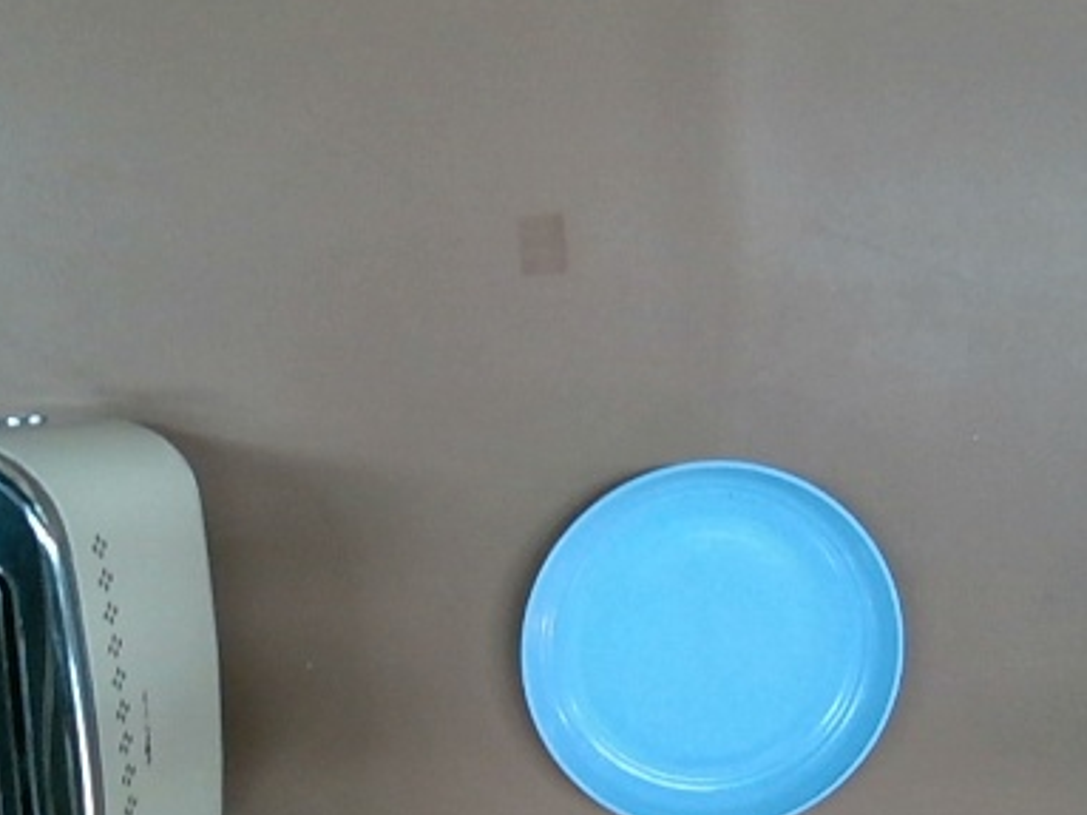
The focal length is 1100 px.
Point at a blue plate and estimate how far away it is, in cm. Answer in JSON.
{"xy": [713, 640], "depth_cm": 58.3}
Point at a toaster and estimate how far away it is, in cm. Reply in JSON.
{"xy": [7, 569], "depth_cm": 38.8}
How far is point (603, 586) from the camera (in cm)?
57.5
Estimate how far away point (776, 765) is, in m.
0.590
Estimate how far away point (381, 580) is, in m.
0.578
